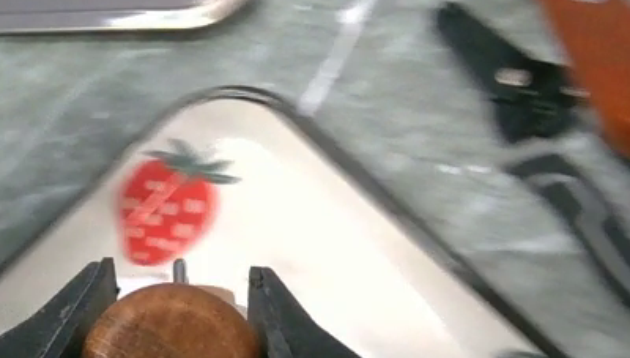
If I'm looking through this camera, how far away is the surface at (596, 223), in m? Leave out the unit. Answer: 0.270
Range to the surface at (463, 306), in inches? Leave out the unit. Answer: 10.7
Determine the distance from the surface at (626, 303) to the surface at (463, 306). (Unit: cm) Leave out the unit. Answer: 5.5
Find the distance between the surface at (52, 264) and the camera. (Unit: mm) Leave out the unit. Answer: 308
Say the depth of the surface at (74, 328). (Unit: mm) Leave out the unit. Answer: 100
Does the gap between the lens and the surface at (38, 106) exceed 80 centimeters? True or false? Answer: false
